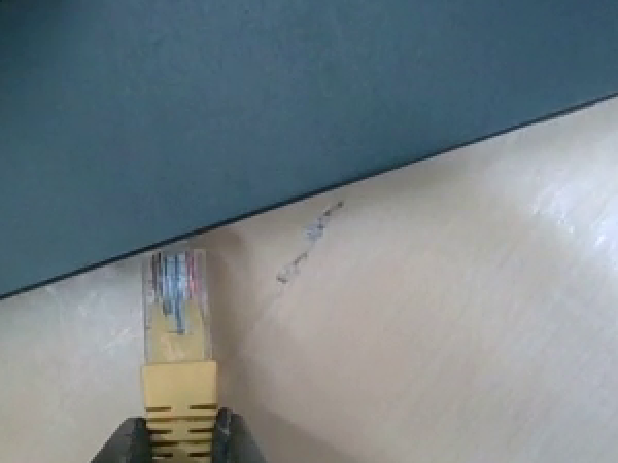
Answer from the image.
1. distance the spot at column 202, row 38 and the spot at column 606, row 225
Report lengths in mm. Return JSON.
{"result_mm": 78}
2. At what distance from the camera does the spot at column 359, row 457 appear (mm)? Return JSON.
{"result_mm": 157}
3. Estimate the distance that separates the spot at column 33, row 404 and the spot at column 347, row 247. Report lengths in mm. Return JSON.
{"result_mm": 72}
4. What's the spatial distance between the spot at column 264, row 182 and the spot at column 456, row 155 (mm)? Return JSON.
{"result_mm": 42}
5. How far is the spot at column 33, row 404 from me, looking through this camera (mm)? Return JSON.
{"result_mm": 161}
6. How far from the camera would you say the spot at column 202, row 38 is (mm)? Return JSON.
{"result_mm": 128}
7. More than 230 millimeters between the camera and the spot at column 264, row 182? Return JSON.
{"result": false}
